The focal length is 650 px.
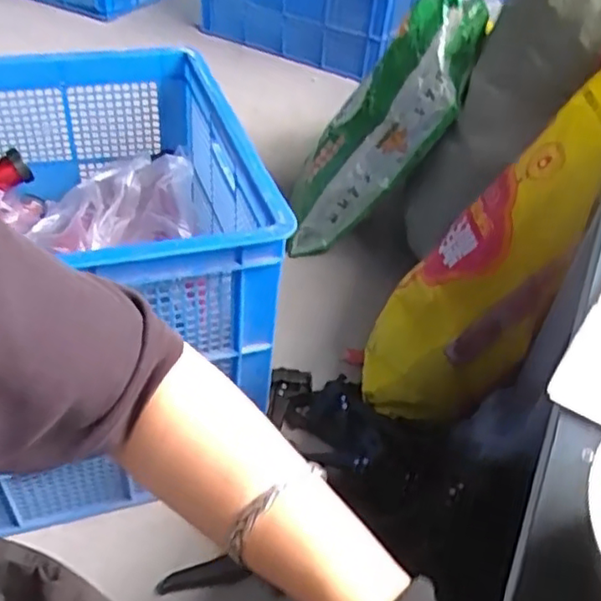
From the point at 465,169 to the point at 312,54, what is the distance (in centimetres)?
105.2

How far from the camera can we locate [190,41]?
2.21 metres

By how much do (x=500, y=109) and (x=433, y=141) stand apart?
7.38 inches

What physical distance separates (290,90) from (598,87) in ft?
4.14

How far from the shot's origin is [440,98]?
1.20m

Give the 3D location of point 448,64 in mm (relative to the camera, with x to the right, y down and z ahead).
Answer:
(271, -432, 1204)

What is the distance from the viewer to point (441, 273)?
3.470ft

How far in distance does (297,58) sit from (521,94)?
110.2 cm

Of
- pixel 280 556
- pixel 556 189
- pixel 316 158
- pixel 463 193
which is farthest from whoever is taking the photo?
pixel 316 158

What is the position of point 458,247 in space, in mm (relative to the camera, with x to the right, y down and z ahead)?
(250, -84, 1034)

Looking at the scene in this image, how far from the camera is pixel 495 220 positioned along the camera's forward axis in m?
1.00

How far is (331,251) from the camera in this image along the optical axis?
1.53 metres

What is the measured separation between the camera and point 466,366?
1.06m

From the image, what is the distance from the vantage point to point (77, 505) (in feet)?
3.19

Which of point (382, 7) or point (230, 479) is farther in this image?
point (382, 7)

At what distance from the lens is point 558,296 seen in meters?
0.93

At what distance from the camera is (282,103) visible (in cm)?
198.8

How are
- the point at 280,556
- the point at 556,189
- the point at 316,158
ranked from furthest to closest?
the point at 316,158 > the point at 556,189 > the point at 280,556

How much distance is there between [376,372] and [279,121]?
1059mm

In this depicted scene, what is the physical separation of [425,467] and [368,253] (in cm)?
58.8

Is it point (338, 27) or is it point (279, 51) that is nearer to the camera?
point (338, 27)

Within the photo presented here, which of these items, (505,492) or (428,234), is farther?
(428,234)

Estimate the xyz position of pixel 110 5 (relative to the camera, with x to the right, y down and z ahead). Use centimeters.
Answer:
(-68.1, -105.9, 233.4)
